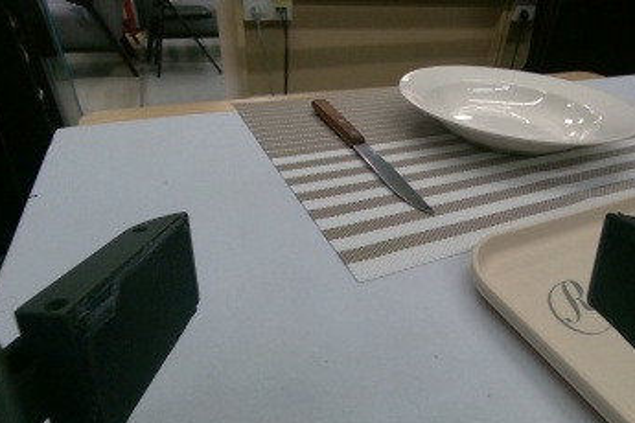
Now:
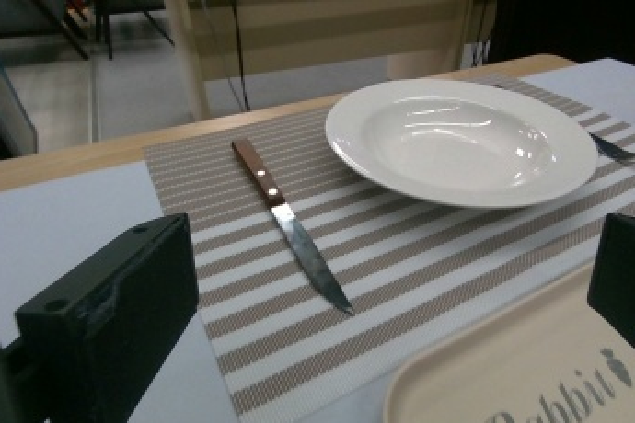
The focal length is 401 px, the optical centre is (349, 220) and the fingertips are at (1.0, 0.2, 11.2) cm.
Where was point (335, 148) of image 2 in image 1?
[409, 99]
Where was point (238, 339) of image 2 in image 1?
[337, 221]
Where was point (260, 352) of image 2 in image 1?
[357, 230]
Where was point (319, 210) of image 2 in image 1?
[394, 151]
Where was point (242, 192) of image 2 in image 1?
[324, 135]
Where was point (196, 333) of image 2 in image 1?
[301, 215]
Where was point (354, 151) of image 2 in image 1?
[425, 104]
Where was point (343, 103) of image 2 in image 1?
[411, 75]
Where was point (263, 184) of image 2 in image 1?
[345, 128]
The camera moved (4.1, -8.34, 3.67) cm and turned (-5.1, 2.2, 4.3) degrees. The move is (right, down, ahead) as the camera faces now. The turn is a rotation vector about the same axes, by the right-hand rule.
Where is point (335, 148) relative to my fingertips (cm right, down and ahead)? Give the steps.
Same point in image 1: (409, 99)
Lens distortion: small
Without the rotation = (409, 99) rotated by (5.1, -2.2, -4.3) degrees = (384, 56)
Shift in y = 56 − 148 = -92 px
Pixels from centre = 56 − 220 = -164 px
Depth = (focal length × move down − pixels from centre × move ahead) / shift = (401 × (-8.34) − (-164) × 3.67) / (-92) = (-3344.34 − (-601.88)) / (-92) = -2742.46 / (-92) = 29.8 cm
Right of the camera = (x − centre x) × depth / focal length = (335 − 349) × 29.8 / 401 = -1.0 cm
Down from the camera = (y − centre y) × depth / focal length = (148 − 220) × 29.8 / 401 = -5.4 cm
From the fingertips = (right, down, depth) − fingertips = (-1.0, -5.4, 29.8) − (1.0, 0.2, 11.2) = (-2.0, -5.6, 18.6) cm
Between the fingers? no
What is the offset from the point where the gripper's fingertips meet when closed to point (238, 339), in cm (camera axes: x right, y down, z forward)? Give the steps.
Same point in image 1: (337, 221)
Lens distortion: small
Without the rotation = (337, 221) rotated by (5.1, -2.2, -4.3) degrees = (320, 187)
Shift in y = 187 − 339 = -152 px
Pixels from centre = 187 − 220 = -33 px
Depth = (focal length × move down − pixels from centre × move ahead) / shift = (401 × (-8.34) − (-33) × 3.67) / (-152) = (-3344.34 − (-121.11)) / (-152) = -3223.23 / (-152) = 21.2 cm
Right of the camera = (x − centre x) × depth / focal length = (238 − 349) × 21.2 / 401 = -5.9 cm
Down from the camera = (y − centre y) × depth / focal length = (339 − 220) × 21.2 / 401 = 6.3 cm
From the fingertips = (right, down, depth) − fingertips = (-5.9, 6.3, 21.2) − (1.0, 0.2, 11.2) = (-6.9, 6.1, 10.0) cm
Between the fingers? no
